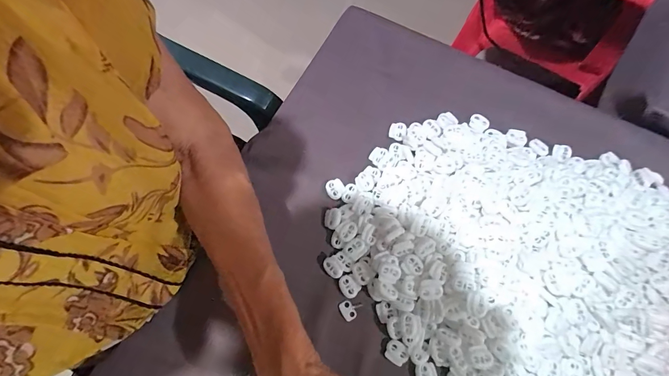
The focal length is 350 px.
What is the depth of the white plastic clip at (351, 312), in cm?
33.7
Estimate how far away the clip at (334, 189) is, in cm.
37.1
